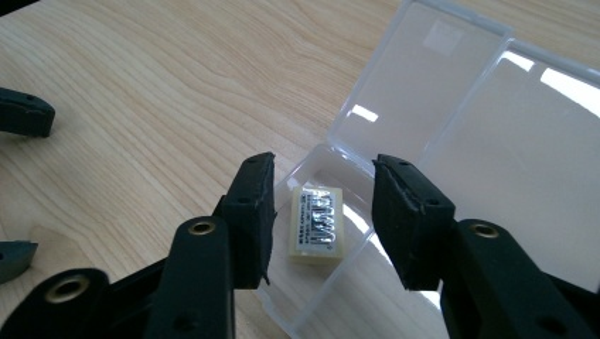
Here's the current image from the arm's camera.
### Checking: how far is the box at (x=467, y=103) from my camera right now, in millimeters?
approx. 122 millimeters

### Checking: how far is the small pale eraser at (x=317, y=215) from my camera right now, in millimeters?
approx. 135 millimeters

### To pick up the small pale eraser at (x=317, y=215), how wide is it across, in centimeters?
approx. 2.3 centimeters

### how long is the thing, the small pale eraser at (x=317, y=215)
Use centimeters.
approx. 3.4 centimeters

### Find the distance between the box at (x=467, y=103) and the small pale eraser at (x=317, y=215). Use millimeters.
approx. 76 millimeters

